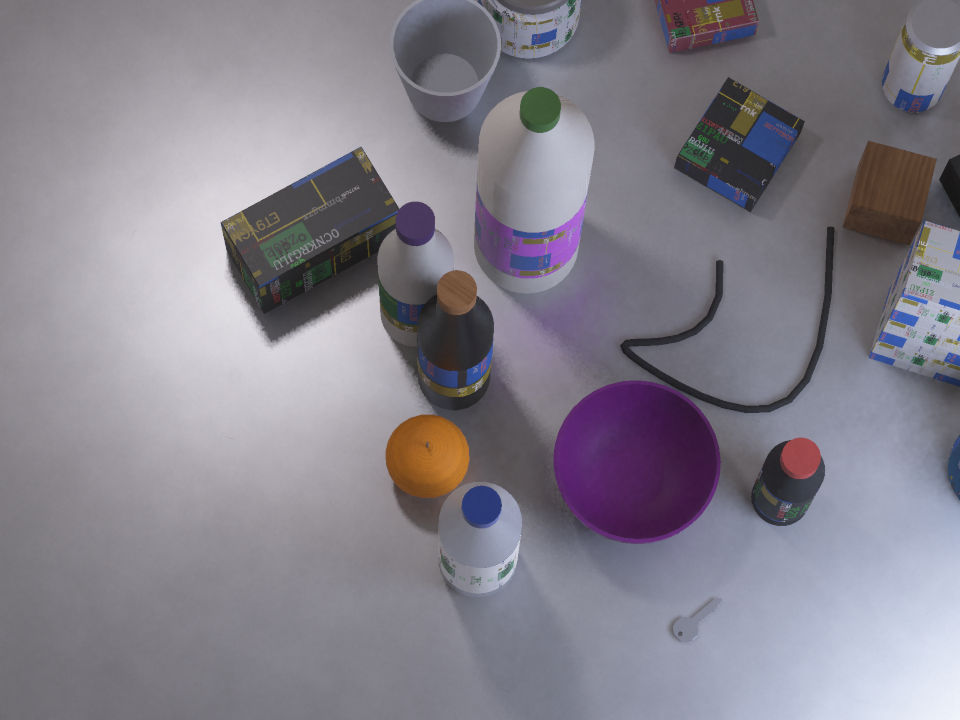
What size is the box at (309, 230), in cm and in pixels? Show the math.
True span ≈ 13.8 cm
Edges: (238, 270), (386, 189)
Apparent span = √((386 − 238)² + (270 − 189)²) = 169 px
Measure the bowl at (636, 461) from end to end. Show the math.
True span ≈ 13.2 cm
Edges: (578, 403), (695, 520)
Apparent span = √((695 − 578)² + (520 − 403)²) = 165 px
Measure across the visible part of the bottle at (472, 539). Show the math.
True span ≈ 6.2 cm
Edges: (438, 539), (519, 539)
Apparent span = 519 − 438 = 81 px
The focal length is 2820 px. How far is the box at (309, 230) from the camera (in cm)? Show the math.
Depth = focal length × true span / apparent span = 2820 × 13.8 / 169 = 230.3 cm
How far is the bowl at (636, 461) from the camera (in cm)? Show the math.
Depth = focal length × true span / apparent span = 2820 × 13.2 / 165 = 225.6 cm
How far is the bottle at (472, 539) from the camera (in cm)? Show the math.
Depth = focal length × true span / apparent span = 2820 × 6.2 / 81 = 215.9 cm
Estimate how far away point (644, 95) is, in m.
2.400
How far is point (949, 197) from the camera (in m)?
2.375
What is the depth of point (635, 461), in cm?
230.4
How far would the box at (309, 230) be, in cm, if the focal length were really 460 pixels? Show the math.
Depth = focal length × true span / apparent span = 460 × 13.8 / 169 = 37.6 cm
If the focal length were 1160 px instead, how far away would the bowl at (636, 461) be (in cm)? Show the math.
Depth = focal length × true span / apparent span = 1160 × 13.2 / 165 = 92.8 cm
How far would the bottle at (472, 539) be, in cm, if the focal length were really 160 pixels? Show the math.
Depth = focal length × true span / apparent span = 160 × 6.2 / 81 = 12.2 cm
